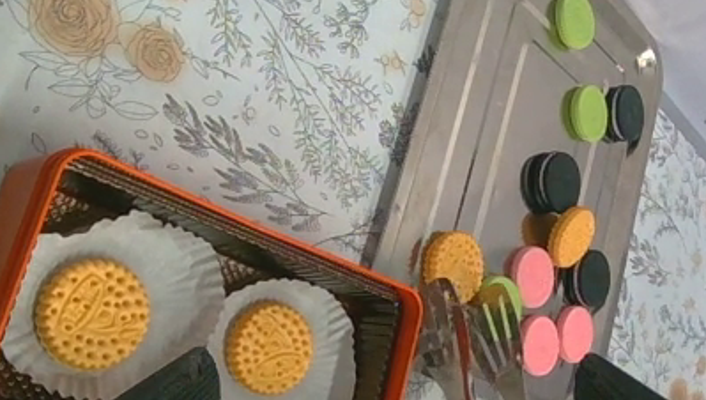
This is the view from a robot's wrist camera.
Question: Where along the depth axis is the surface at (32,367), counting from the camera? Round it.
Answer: Estimated at 32 cm.

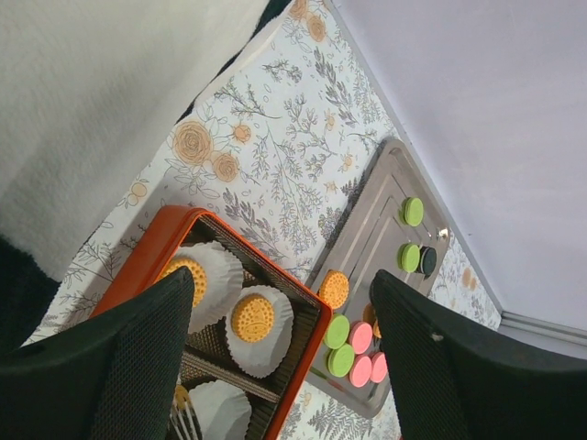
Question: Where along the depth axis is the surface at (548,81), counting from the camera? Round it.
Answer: Estimated at 43 cm.

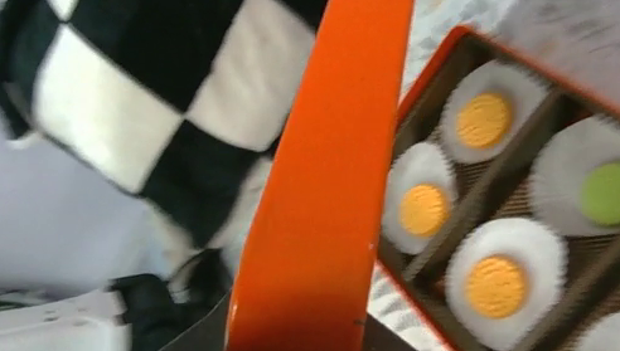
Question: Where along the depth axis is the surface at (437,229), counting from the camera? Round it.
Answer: Estimated at 47 cm.

